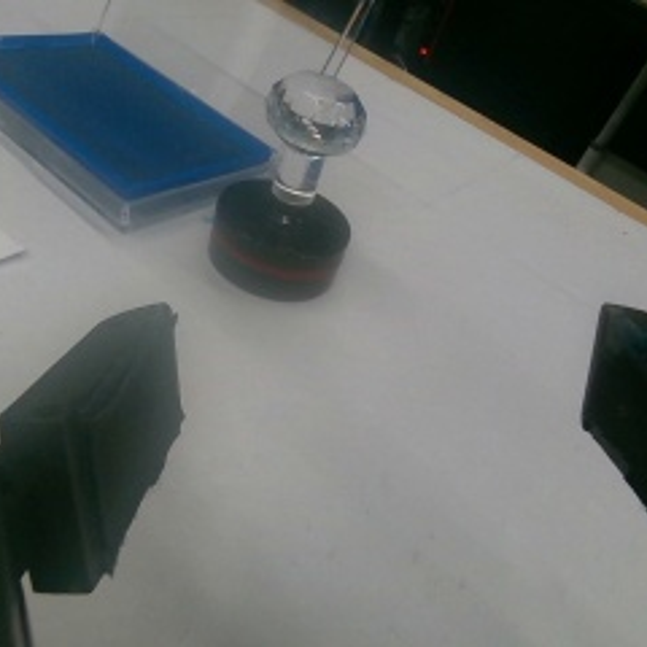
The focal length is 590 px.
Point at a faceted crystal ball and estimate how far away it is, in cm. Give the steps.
Pixel: (314, 111)
Opposite edges: (268, 113), (365, 113)
Size in pixels = 365 - 268 = 97 px
Actual size ≈ 3.2 cm
Distance = focal length · actual size / size in pixels = 590 · 3.2 / 97 = 19.5 cm
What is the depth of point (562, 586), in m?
0.168
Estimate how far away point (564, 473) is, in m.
0.202
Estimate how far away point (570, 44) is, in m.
1.636
